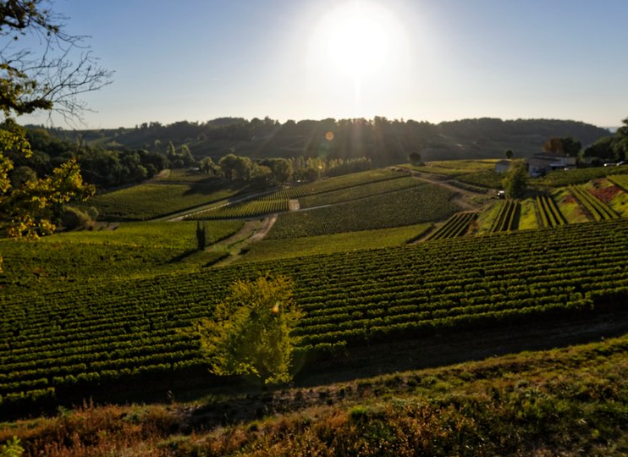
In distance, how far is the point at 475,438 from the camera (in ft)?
30.0

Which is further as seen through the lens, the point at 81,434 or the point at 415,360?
the point at 415,360

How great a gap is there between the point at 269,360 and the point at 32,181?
40.8ft

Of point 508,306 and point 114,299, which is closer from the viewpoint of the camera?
point 508,306

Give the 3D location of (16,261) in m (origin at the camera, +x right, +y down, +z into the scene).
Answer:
(-36.20, 3.56, 57.23)

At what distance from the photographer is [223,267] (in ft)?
165

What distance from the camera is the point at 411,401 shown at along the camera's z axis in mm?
11513

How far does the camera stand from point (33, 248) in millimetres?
59436

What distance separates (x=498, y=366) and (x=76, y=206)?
87.7 metres

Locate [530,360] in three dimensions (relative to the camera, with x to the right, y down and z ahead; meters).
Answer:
(9.37, 5.49, 16.51)

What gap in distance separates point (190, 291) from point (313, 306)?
14.7 metres

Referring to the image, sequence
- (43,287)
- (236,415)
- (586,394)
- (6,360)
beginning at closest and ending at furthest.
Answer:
(586,394) < (236,415) < (6,360) < (43,287)

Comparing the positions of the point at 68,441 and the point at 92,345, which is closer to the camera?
the point at 68,441

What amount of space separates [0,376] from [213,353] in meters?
13.5

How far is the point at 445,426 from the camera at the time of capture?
956cm

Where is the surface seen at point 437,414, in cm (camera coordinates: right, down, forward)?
(326, 457, 1017)

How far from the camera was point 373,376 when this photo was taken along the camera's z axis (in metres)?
21.5

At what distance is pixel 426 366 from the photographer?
70.8 ft

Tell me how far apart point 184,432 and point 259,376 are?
6.36 meters

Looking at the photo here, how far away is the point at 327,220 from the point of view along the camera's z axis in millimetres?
78980

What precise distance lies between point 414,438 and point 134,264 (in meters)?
57.2

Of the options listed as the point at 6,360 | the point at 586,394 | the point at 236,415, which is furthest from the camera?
the point at 6,360

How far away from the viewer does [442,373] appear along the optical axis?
17.0m
